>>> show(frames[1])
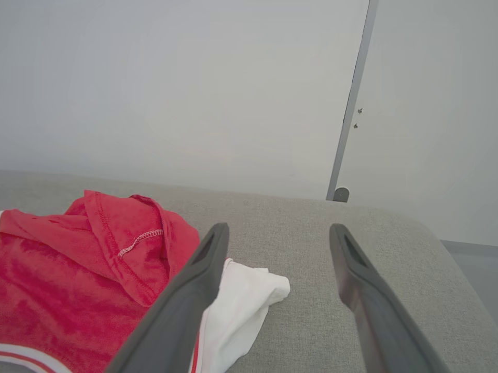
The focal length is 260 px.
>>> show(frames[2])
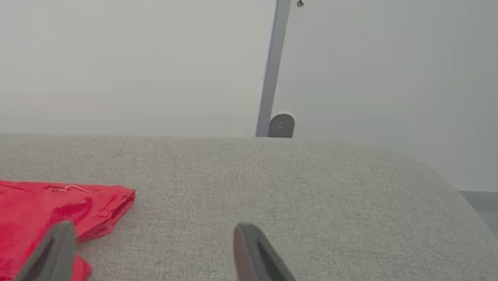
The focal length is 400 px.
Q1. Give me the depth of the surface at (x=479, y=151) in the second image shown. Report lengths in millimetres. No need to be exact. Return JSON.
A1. {"value_mm": 810}

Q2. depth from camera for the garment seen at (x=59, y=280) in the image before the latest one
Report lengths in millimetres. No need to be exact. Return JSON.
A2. {"value_mm": 269}

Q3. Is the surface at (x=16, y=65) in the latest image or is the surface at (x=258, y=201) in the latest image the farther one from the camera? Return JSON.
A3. {"value": "surface at (x=16, y=65) in the latest image"}

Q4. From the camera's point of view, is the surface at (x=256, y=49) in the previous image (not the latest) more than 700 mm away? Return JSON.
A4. {"value": false}

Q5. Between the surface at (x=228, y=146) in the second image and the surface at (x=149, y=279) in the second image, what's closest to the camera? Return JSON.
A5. {"value": "surface at (x=149, y=279) in the second image"}

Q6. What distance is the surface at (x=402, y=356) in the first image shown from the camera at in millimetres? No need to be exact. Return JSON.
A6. {"value_mm": 54}

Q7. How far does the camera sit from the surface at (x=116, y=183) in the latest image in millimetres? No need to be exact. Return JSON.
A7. {"value_mm": 349}

